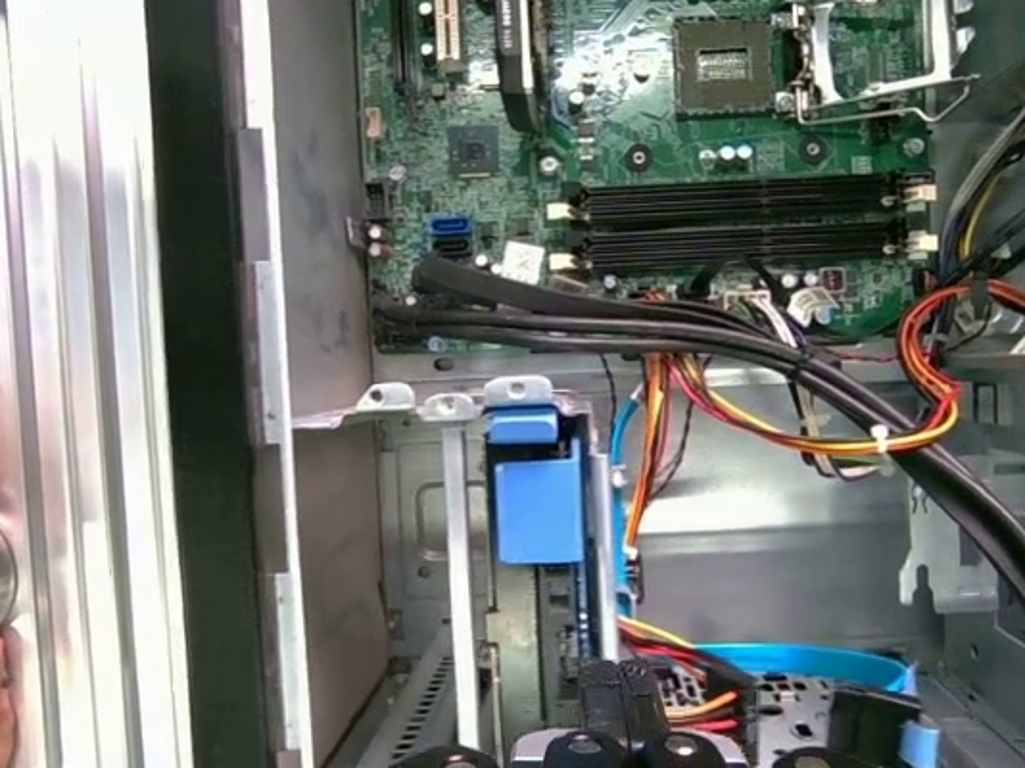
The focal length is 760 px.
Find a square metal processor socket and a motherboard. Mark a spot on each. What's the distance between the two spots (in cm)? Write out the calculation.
Square metal processor socket: pixel (722, 56), depth ≈ 32.4 cm
Motherboard: pixel (617, 110), depth ≈ 32.8 cm
Offset in the image plane ≈ 5.0 cm
Depth offset = 32.8 − 32.4 = 0.4 cm
Total distance = √(offset in the image plane² + depth offset²) = √(5.0² + 0.4²) = 5.0 cm
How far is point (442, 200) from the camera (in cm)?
33.1
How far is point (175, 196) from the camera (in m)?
0.18
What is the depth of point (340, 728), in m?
0.26
